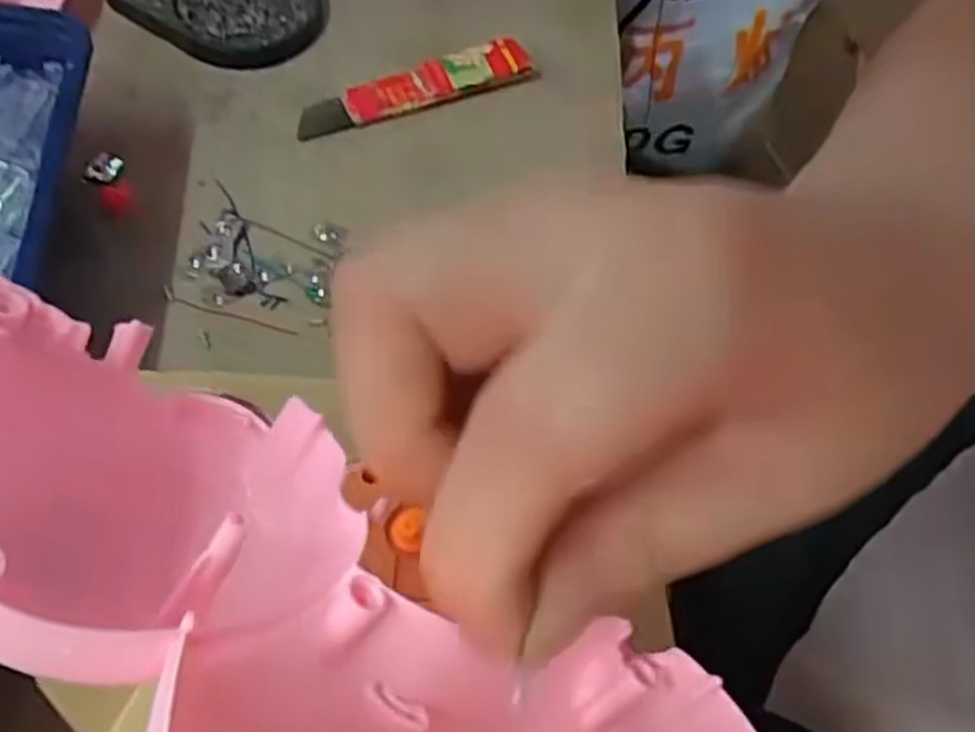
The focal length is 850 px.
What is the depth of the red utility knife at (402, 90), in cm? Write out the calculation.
Opposite edges: (297, 123), (529, 55)
Real size across the view: about 10.3 cm
Apparent size = sqrt((529 - 297)^2 + (123 - 55)^2) = 242 px
Depth = focal length * real size / apparent size = 850 * 10.3 / 242 = 36.2 cm
